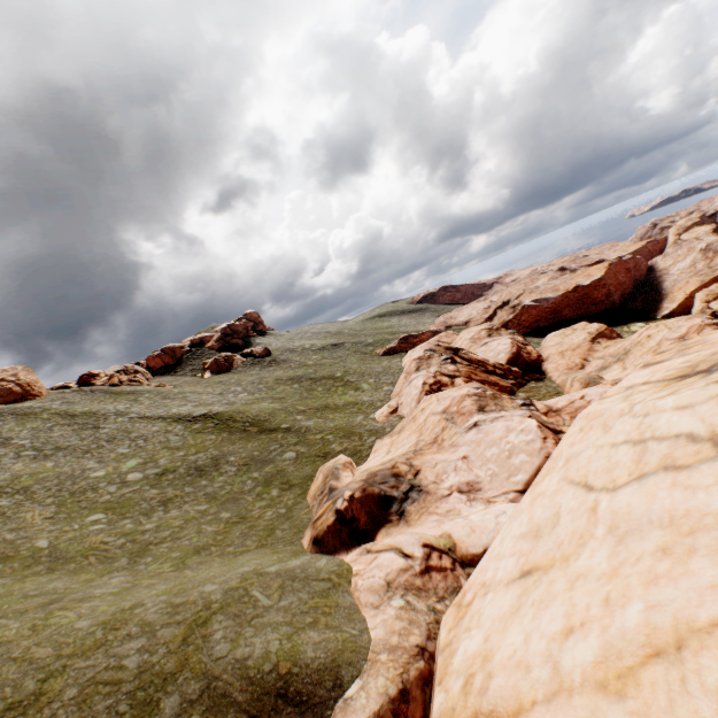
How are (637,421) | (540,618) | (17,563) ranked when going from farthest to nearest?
(17,563)
(637,421)
(540,618)

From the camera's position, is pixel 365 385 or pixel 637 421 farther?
pixel 365 385

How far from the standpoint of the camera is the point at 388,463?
2647 centimetres

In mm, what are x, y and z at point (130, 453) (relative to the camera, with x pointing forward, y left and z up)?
(35977, 22301, -9234)

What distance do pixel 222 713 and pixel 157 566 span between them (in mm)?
11512

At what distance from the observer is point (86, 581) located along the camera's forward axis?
18757 mm

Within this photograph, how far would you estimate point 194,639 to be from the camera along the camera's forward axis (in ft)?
43.5

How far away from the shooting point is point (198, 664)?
40.8 feet

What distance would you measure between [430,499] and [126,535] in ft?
64.5

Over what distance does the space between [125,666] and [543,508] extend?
15.1 metres

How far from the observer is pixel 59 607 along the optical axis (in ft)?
50.9

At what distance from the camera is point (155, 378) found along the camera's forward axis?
233ft

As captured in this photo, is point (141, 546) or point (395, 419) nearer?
point (141, 546)

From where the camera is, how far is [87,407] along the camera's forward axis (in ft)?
155

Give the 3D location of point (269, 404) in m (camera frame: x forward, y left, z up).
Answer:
(47.81, 11.63, -6.02)

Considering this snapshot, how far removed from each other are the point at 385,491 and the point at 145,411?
1414 inches

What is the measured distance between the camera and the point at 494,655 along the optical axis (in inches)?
130

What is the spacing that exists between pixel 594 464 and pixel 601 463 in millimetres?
101

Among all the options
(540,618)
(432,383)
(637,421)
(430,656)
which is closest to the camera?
(540,618)

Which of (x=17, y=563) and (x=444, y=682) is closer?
(x=444, y=682)

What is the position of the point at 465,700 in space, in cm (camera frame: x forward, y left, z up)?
(314, -91, -290)

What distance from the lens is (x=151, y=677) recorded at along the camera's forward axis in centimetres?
1199

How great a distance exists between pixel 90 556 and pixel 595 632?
2747 cm
